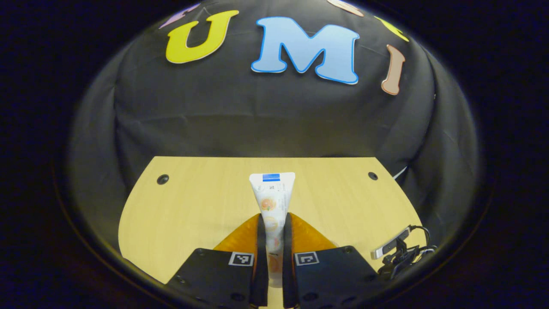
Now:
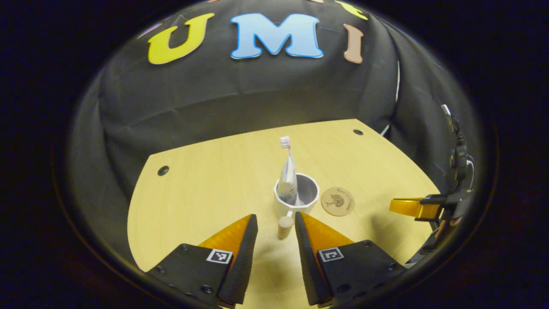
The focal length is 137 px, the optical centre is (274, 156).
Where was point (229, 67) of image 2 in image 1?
[247, 80]
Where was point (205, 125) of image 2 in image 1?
[213, 139]
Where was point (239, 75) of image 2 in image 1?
[258, 93]
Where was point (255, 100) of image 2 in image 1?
[271, 123]
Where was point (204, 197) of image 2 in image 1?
[193, 221]
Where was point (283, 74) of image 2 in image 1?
[307, 99]
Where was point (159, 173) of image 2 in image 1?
[159, 181]
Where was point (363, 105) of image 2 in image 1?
[386, 144]
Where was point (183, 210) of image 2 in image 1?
[171, 228]
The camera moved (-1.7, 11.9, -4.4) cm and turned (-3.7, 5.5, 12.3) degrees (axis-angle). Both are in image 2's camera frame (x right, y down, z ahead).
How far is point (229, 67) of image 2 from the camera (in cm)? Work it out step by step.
Match in image 1: (247, 80)
Lens distortion: too large to triangulate
Depth ~ 46.3 cm
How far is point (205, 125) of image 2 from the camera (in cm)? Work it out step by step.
Match in image 1: (213, 139)
Lens distortion: too large to triangulate
Depth ~ 60.8 cm
